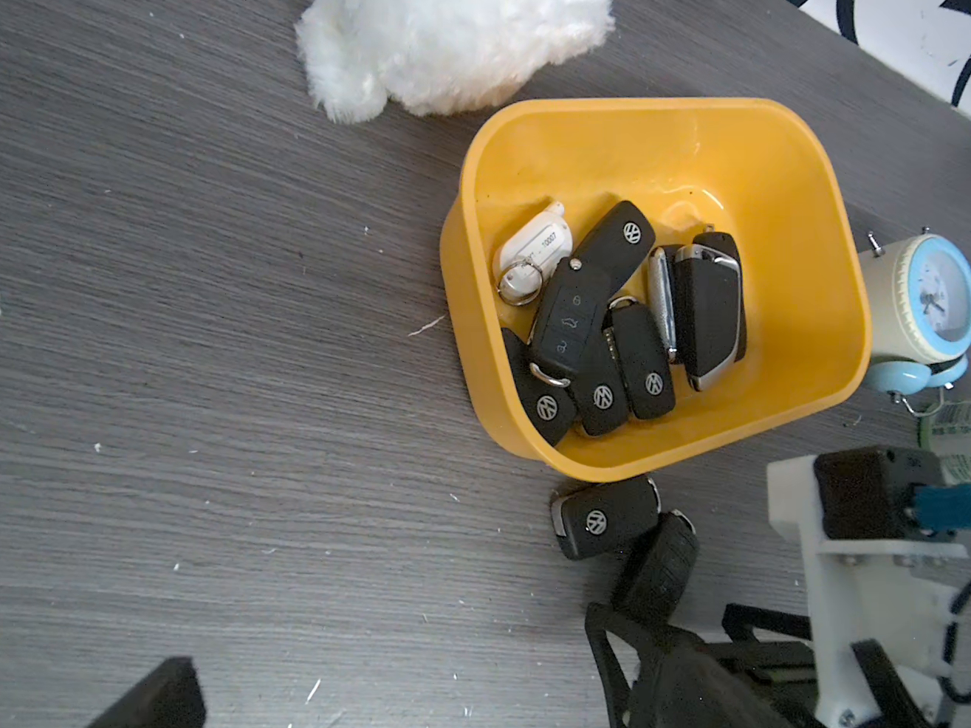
Which horizontal direction in the frame leads the white plush rabbit to the black flip key @ 598,390? right
Which way do you shift the gripper sideways to narrow the gap between it and the black car key @ 602,516? right
For moving the black flip key @ 598,390 to the white plush rabbit, state the direction in the image: up or down. up
